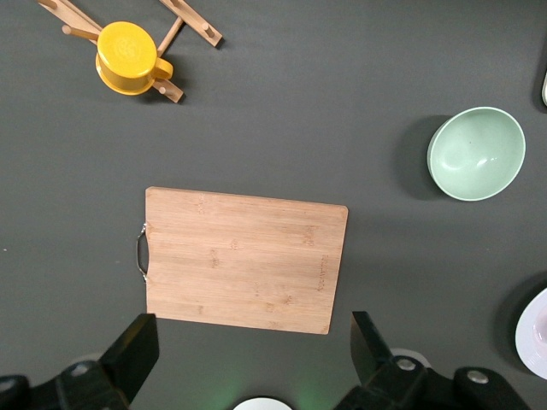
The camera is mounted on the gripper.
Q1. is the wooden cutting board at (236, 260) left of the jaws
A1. yes

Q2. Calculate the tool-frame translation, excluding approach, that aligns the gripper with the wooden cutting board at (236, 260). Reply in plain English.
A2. You'd move 2.3 in to the left and 2.4 in down.

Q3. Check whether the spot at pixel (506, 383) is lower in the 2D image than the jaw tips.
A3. Yes.

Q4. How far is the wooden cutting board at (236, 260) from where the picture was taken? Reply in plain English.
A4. Approximately 22.4 in.

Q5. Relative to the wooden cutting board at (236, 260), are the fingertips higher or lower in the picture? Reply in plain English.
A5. The fingertips are lower in the picture.

